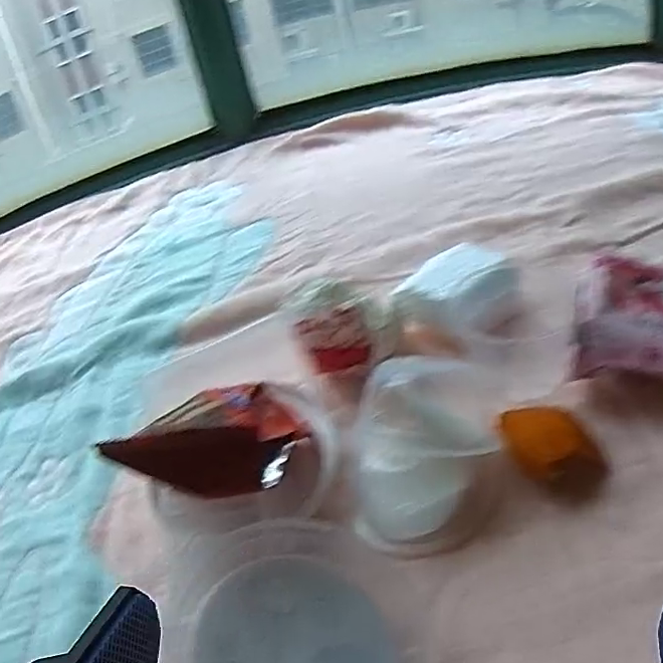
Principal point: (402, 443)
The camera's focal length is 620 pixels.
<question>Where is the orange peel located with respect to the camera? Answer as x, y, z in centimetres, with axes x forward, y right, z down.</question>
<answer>(25.9, 5.5, 1.0)</answer>
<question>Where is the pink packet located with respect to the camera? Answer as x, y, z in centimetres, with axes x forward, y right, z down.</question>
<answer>(30.3, 12.0, -5.3)</answer>
